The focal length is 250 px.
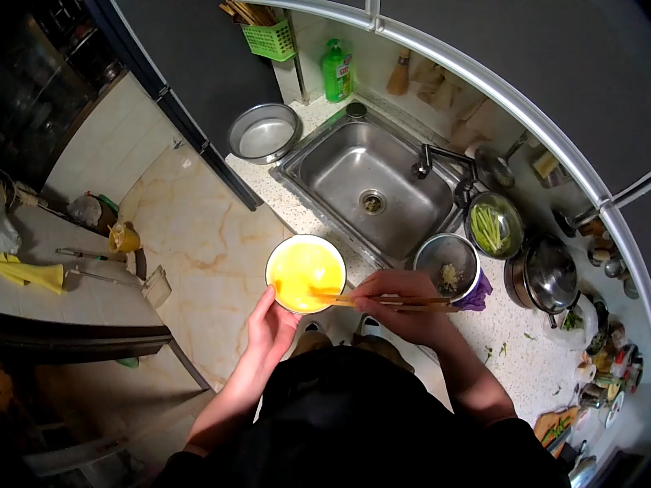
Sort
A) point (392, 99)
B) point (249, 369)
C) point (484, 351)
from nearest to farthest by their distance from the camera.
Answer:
point (249, 369)
point (484, 351)
point (392, 99)

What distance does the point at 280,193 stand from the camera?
81.9cm

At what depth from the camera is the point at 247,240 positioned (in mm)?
1619

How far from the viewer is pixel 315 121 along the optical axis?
87.9cm

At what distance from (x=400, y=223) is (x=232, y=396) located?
2.738ft

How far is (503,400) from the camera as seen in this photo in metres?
0.26

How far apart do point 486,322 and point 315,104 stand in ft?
3.36

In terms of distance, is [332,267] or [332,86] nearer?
[332,267]

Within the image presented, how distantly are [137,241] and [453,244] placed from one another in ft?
6.79

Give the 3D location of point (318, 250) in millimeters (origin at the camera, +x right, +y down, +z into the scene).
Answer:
(-10, 11, 379)

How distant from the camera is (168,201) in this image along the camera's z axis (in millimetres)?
1743

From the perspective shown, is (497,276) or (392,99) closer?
(497,276)

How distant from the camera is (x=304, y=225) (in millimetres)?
781

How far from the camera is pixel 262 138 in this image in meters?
0.85

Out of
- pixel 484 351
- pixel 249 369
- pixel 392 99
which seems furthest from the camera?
pixel 392 99

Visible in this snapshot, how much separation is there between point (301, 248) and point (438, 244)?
51.8 cm

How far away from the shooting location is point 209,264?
1543 millimetres

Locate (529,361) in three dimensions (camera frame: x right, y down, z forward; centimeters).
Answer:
(72.3, 43.3, 59.9)

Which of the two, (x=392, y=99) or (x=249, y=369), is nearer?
(x=249, y=369)

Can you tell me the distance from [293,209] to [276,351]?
513 mm

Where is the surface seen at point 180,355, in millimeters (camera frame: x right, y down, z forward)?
(-1017, 782, 1414)

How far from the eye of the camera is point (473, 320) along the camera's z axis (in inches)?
26.09

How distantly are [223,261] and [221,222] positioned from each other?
274 mm
